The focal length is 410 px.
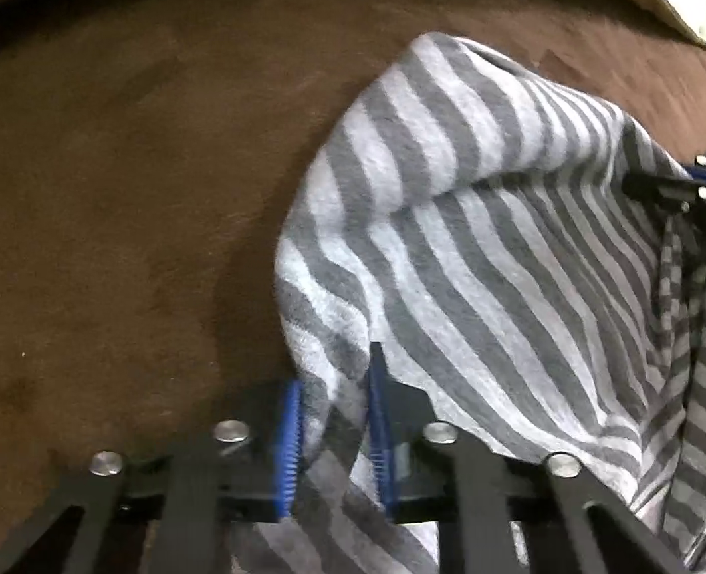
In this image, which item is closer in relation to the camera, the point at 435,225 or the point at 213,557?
the point at 213,557

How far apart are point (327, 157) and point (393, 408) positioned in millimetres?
67

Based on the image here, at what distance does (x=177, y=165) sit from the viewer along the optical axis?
127 millimetres

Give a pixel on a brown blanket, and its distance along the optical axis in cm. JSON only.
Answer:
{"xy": [60, 213], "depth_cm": 11.1}

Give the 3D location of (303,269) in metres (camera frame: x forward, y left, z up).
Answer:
(0.105, 0.013, 0.004)

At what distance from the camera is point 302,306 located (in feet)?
0.337

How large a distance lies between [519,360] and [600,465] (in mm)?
60

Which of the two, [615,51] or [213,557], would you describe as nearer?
[213,557]

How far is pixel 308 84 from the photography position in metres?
0.149

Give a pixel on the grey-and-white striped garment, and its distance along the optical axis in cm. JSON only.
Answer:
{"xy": [498, 280], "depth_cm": 13.4}

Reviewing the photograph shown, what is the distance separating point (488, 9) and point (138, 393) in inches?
10.51

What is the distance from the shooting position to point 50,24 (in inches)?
4.61

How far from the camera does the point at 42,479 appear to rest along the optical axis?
9.0 cm

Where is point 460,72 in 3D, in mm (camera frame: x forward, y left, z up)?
(115, -36, 68)

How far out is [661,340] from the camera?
150mm

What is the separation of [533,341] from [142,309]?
0.424 ft

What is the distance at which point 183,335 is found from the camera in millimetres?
116

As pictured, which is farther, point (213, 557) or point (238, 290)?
point (238, 290)

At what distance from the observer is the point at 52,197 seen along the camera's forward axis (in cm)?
11.1
